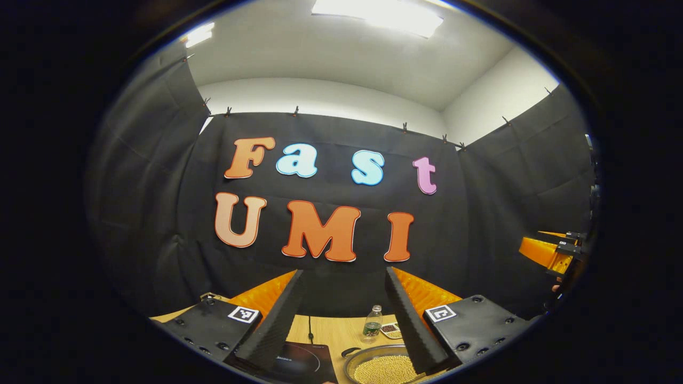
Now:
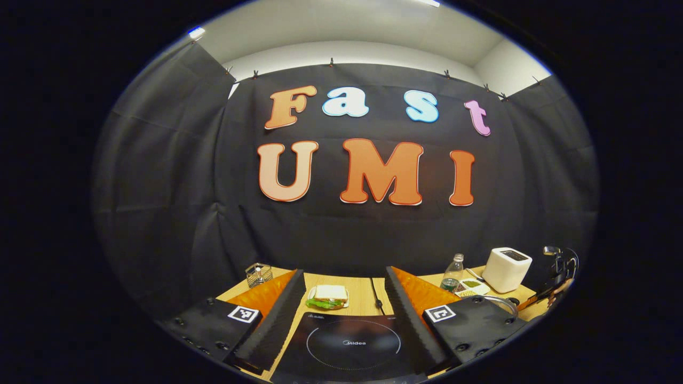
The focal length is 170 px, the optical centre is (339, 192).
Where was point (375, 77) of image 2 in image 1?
[331, 133]
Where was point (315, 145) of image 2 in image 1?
[263, 202]
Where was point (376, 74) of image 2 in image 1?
[333, 130]
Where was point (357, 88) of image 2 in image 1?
[311, 145]
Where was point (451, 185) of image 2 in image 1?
[386, 244]
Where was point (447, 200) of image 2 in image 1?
[382, 257]
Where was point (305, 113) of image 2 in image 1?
[260, 168]
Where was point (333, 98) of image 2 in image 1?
[287, 155]
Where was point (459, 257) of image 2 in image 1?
[377, 308]
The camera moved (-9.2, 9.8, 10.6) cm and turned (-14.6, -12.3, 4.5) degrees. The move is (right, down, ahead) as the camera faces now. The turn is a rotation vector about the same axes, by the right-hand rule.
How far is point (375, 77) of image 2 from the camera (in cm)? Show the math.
Same point in image 1: (331, 133)
Lens distortion: too large to triangulate
Depth by eye ≈ 71.8 cm
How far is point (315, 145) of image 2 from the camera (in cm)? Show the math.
Same point in image 1: (263, 202)
Lens distortion: too large to triangulate
Depth by eye ≈ 73.6 cm
